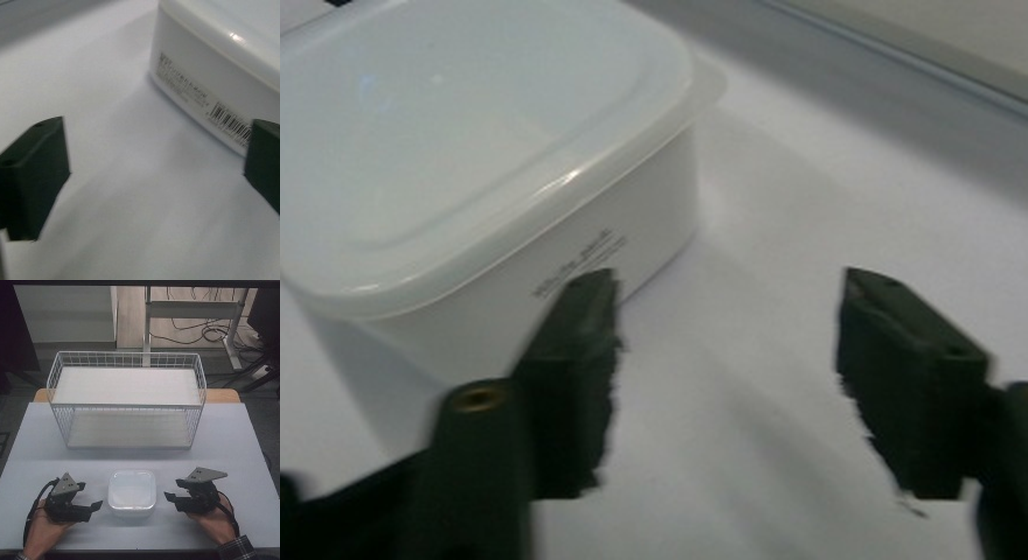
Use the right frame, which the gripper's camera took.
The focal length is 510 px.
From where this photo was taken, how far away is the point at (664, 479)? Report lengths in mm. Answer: 140 millimeters
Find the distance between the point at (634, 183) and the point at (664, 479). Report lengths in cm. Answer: 8.3 centimeters
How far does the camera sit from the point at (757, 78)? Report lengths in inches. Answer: 9.0 inches
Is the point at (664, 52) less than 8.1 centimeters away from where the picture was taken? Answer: no
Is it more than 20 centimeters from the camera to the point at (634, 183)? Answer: no
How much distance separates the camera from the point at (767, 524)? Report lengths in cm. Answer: 13.0 centimeters
